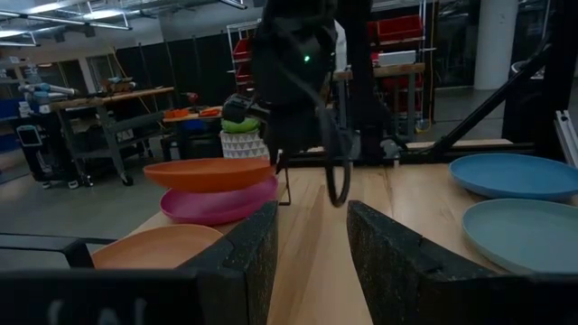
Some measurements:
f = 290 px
1. Find the distance between the spot at (386,115) and the camera. Give it in metres. A rough figure will do. Answer in JSON.
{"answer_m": 0.7}
2. distance from the spot at (68,241) to the spot at (457,64)? Give it in metres. A rough figure will do. Answer in JSON.
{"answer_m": 5.7}
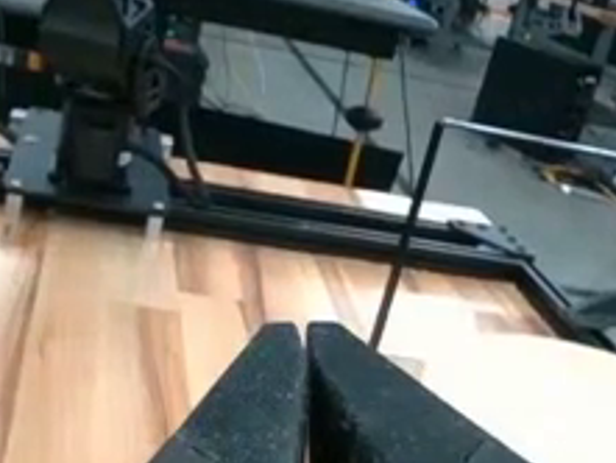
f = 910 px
3. Find the distance between the spot at (73,171) and the camera. Give it in metres. A rough figure will do. Answer in JSON.
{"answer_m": 0.7}
4. distance from the spot at (29,210) to the spot at (558,73)? Give it in metres. A rough figure will do. Answer in JSON.
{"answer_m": 3.7}
